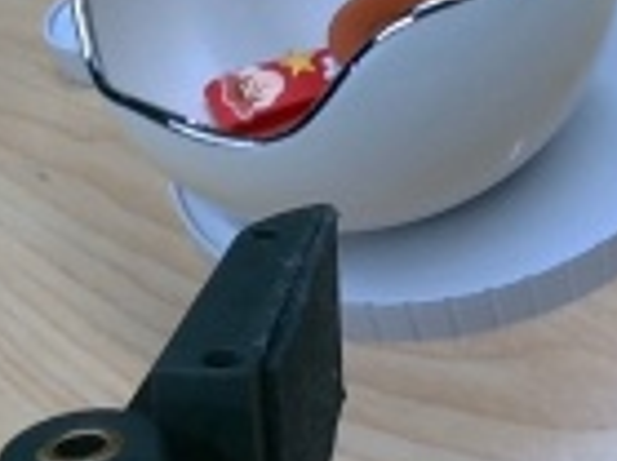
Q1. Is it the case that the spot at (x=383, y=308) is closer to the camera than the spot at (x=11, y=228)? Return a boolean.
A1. True

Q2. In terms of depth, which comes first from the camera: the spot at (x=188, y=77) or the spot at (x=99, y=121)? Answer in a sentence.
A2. Looking at the spot at (x=188, y=77) and the spot at (x=99, y=121), the camera sits closer to the spot at (x=188, y=77).

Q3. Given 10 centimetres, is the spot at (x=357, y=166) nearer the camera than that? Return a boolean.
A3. False

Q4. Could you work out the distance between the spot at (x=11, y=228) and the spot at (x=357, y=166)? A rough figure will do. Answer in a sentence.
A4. distance from the spot at (x=11, y=228) to the spot at (x=357, y=166) is roughly 16 centimetres

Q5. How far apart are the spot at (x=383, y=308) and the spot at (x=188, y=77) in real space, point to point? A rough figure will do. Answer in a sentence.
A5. The distance separating the spot at (x=383, y=308) and the spot at (x=188, y=77) is roughly 9 centimetres.

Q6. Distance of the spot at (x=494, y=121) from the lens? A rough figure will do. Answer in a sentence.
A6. The estimated depth of the spot at (x=494, y=121) from the camera is 20 centimetres.

